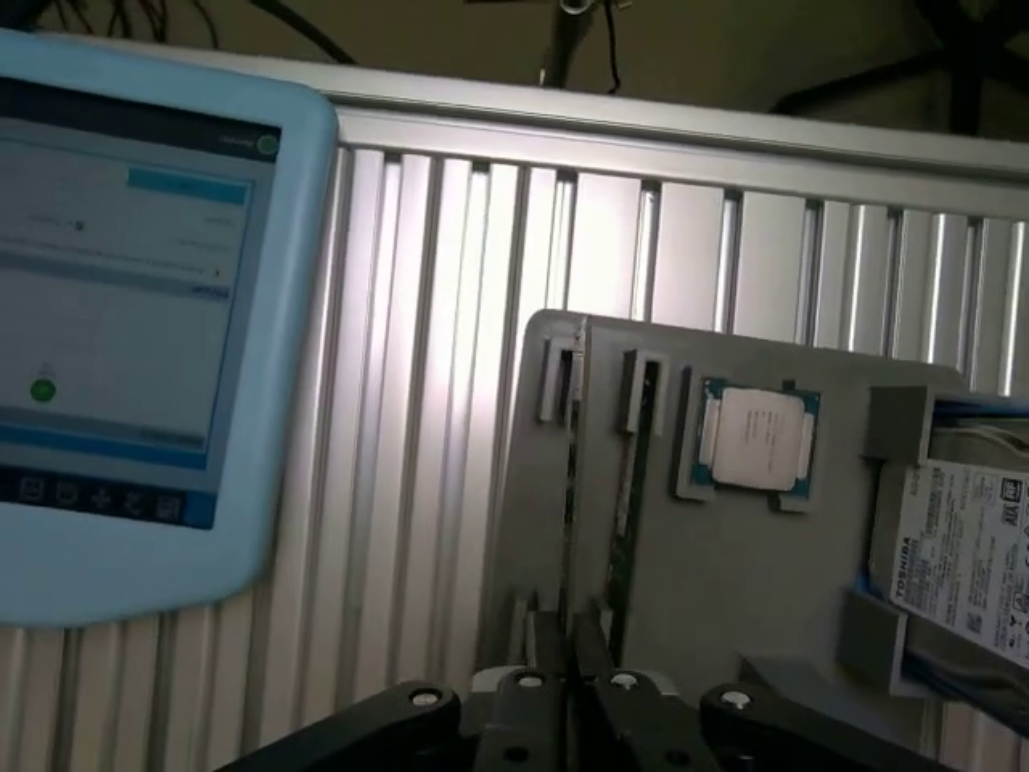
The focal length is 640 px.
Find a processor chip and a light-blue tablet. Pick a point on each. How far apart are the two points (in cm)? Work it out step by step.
Processor chip: pixel (759, 438), depth ≈ 27.2 cm
Light-blue tablet: pixel (131, 290), depth ≈ 25.3 cm
Offset across the image ≈ 26.7 cm
Depth offset = 27.2 − 25.3 = 1.9 cm
Distance = √(offset across the image² + depth offset²) = √(26.7² + 1.9²) = 26.8 cm
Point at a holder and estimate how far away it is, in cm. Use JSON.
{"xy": [724, 563], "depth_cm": 28.4}
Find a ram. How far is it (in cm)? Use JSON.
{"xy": [623, 547], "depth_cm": 26.9}
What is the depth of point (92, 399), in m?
0.249
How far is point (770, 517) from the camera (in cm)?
28.5
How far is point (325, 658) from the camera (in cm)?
28.5
